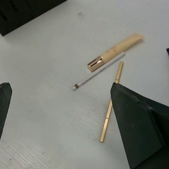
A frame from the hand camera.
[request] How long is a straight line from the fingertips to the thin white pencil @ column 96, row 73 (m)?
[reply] 0.201
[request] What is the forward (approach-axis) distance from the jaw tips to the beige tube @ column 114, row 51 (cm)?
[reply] 15.6
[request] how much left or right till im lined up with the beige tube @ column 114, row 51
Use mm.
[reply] right 105
